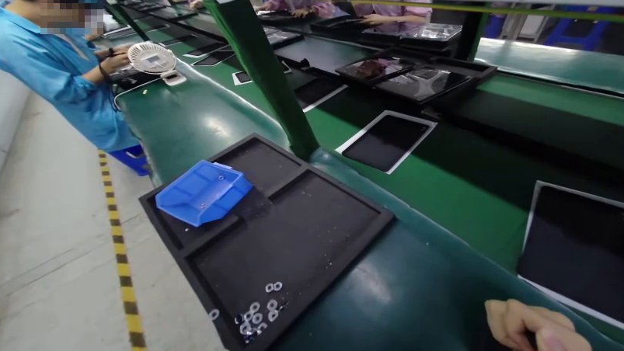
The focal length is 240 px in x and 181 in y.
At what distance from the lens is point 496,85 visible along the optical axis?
1.841 feet

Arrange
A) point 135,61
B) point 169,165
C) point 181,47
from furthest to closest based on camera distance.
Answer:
point 181,47
point 135,61
point 169,165

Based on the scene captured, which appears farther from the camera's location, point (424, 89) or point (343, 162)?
point (424, 89)

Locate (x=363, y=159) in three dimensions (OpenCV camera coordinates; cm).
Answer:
(11.5, -4.7, 53.7)

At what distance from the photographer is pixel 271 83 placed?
0.358m

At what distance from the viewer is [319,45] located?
1.096m

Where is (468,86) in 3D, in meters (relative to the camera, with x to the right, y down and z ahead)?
(0.447, -0.331, 0.589)

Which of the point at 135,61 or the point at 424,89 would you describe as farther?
the point at 135,61

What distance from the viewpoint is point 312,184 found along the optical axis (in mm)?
516

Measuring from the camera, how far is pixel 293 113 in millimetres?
437

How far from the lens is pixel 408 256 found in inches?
15.70

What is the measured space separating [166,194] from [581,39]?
2.817 metres

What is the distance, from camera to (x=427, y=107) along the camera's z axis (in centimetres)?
58.5

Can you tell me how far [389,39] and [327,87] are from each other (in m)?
0.378

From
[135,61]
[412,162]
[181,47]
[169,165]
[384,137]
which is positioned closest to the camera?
[412,162]

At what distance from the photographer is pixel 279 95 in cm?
39.1

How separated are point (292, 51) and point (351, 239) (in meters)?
1.227

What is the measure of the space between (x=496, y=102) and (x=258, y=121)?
0.661 m

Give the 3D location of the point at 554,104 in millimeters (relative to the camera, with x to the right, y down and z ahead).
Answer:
(585, -219, 477)

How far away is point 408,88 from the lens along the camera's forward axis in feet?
1.978

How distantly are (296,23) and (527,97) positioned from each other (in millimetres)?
1587

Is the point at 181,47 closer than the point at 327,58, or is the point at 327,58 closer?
the point at 327,58

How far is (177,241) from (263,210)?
0.154m
